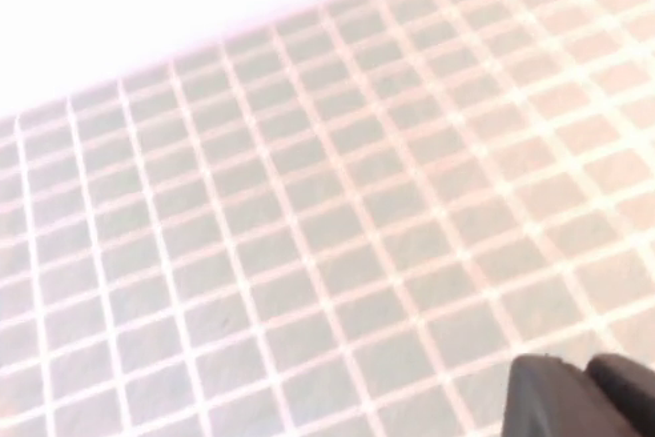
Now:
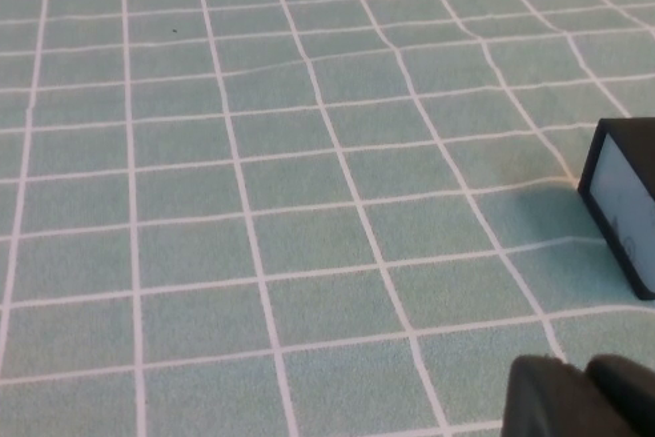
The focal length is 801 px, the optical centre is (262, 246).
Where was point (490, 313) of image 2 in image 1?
out of view
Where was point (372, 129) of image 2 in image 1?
[418, 428]
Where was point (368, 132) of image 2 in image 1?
[415, 433]
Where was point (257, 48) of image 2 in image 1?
[299, 332]
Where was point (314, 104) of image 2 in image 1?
[363, 402]
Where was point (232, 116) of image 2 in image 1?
[299, 433]
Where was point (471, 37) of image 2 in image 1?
[481, 278]
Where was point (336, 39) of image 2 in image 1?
[363, 304]
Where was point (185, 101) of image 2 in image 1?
[256, 420]
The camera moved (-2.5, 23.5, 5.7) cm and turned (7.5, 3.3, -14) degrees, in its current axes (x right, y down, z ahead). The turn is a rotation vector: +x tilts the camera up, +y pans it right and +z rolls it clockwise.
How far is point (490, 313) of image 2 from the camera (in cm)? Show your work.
Same point in image 1: out of view, so can't triangulate
Depth by eye ≈ 29.5 cm
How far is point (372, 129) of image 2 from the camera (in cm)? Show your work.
Same point in image 1: (418, 428)
Lens distortion: small
Without the rotation = (418, 428) rotated by (-7.5, -3.3, 14) degrees = (313, 568)
Disparity in y = 568 − 129 = 439 px
Pixels from centre = 568 − 246 = 322 px
Depth = (focal length × move down − pixels from centre × move ahead) / disparity = (801 × 23.5 − 322 × 5.7) / 439 = (18823.5 − 1835.4) / 439 = 16988.1 / 439 = 38.7 cm
